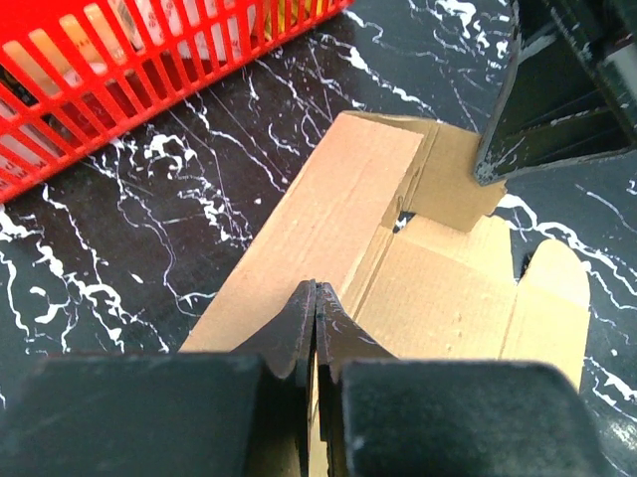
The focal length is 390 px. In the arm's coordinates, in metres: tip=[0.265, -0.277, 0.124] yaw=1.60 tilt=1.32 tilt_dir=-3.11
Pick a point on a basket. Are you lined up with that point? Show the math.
Basket: pixel (92, 69)
Spot straight below the gripper: (318, 347)
Offset right in the image ≈ -0.150 m
Offset up in the image ≈ 0.162 m
Image right, in the arm's axes = (cos(yaw), sin(yaw)) = (cos(1.60), sin(1.60)) = (-0.029, 1.000)
Image up, in the arm's axes = (-sin(yaw), cos(yaw)) = (-1.000, -0.029)
Move = offset right × image right + offset up × image up = -0.150 × (-0.029, 1.000) + 0.162 × (-1.000, -0.029) = (-0.158, -0.155) m
New position = tip + move = (0.265, -0.277) + (-0.158, -0.155) = (0.107, -0.432) m
Length of the move = √((-0.158)² + (-0.155)²) = 0.221 m
Lined up (within 0.02 m)? 0.221 ≥ 0.02, so no
